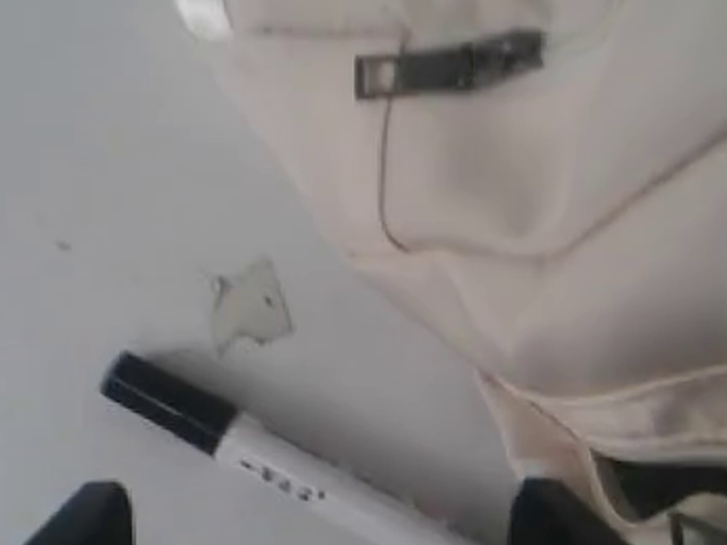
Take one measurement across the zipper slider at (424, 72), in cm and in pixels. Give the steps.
Actual size: about 3.9 cm
Edge pixels: (355, 84), (541, 52)
Apparent size = sqrt((541 - 355)^2 + (84 - 52)^2) = 189 px
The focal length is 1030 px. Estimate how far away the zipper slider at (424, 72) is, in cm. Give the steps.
Distance from the camera = focal length * actual size / apparent size = 1030 * 3.9 / 189 = 21.3 cm
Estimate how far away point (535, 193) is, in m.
0.188
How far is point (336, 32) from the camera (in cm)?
22.7
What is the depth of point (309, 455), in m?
0.253
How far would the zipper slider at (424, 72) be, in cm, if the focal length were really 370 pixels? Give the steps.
Distance from the camera = focal length * actual size / apparent size = 370 * 3.9 / 189 = 7.6 cm
